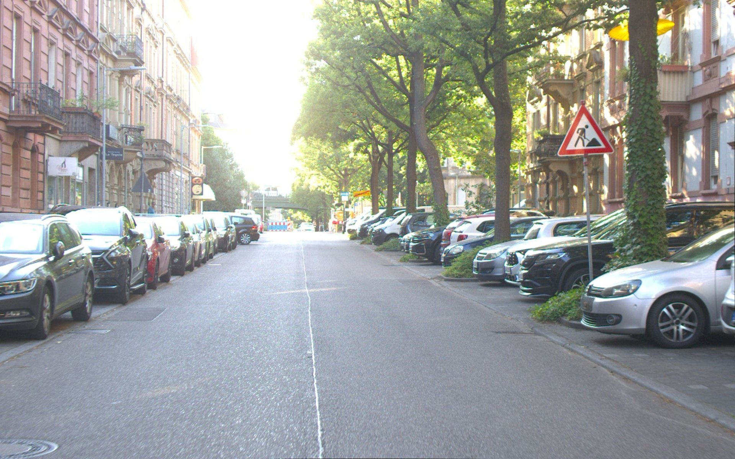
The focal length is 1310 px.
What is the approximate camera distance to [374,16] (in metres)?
45.2

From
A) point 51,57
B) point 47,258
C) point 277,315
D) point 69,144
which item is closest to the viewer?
point 47,258

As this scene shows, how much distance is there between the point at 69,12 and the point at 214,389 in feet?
116

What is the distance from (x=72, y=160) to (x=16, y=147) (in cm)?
600

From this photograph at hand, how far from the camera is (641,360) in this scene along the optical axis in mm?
13690

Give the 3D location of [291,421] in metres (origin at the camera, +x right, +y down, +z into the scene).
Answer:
(-0.51, 1.37, 9.22)

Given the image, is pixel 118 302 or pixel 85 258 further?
pixel 118 302

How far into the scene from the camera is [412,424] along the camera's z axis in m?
9.23

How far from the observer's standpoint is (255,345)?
48.2ft

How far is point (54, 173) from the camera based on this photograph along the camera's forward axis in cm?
4265

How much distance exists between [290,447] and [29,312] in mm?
7538

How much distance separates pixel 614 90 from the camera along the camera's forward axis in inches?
1987

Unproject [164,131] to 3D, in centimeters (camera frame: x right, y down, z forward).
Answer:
(-1099, -511, 7182)

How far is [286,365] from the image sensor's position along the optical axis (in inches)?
496

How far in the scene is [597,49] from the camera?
176ft

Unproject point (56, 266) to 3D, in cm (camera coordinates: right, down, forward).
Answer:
(-365, 49, 1552)

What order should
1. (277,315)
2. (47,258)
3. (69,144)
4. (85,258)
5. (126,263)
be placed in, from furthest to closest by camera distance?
(69,144)
(126,263)
(277,315)
(85,258)
(47,258)

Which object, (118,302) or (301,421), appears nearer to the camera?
(301,421)

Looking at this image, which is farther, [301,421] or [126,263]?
[126,263]

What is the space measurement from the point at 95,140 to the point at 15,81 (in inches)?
368

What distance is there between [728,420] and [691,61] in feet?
99.3

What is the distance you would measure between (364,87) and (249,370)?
44504 millimetres

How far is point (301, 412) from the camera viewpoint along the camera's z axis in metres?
9.68
